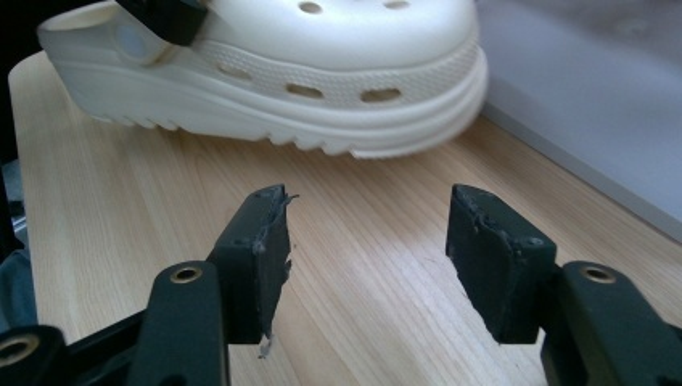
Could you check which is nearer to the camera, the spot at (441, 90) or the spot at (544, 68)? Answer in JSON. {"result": "spot at (441, 90)"}
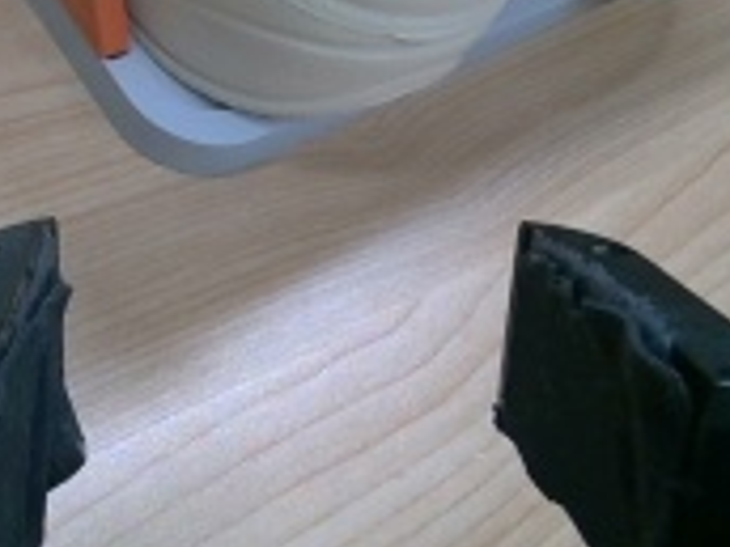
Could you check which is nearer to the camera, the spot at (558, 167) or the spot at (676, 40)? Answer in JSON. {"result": "spot at (558, 167)"}
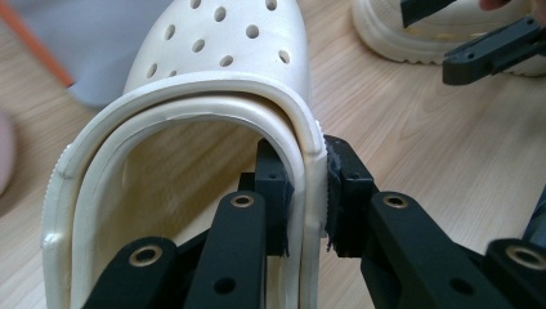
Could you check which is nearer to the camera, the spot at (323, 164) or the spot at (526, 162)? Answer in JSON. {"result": "spot at (323, 164)"}
